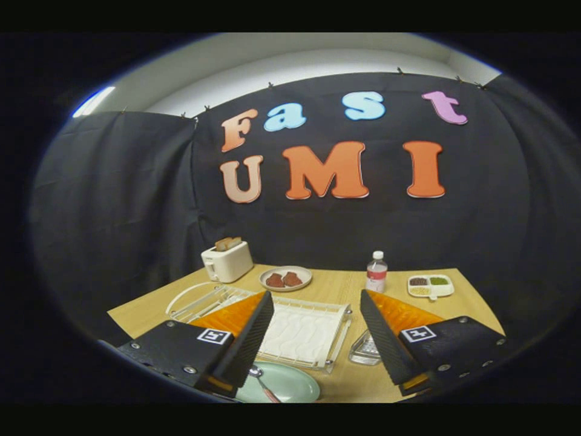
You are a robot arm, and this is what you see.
**Okay, the spot at column 345, row 114 versus the square black-and-white marker @ column 213, row 336: which one's closer to the camera?
A: the spot at column 345, row 114
B: the square black-and-white marker @ column 213, row 336**
B: the square black-and-white marker @ column 213, row 336

**Which is at a greater distance from the camera, the spot at column 224, row 209 or the spot at column 225, row 326?
A: the spot at column 225, row 326
B: the spot at column 224, row 209**
B: the spot at column 224, row 209

**Could you estimate how far the spot at column 210, row 123 is from the camera?
A: 1.698 m
B: 2.449 m
C: 3.532 m
D: 1.177 m**
D: 1.177 m

